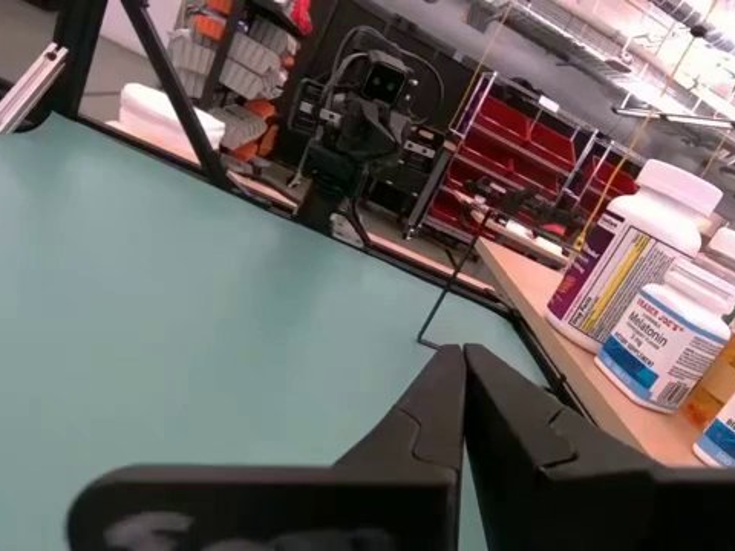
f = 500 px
If a waterline drawn on the image rose steadily from its bottom edge, which of the white bottle at pixel 669,337 or the white cap at pixel 662,176 would it reach last? the white cap
Viewing this photo on a small screen that starts at the top and scrolls down, which of the white bottle at pixel 669,337 or the white cap at pixel 662,176 comes into view first? the white cap
Of two statements, 'the white bottle at pixel 669,337 is left of the centre' and 'the white bottle at pixel 669,337 is right of the centre', which is true, the first or the second? the second
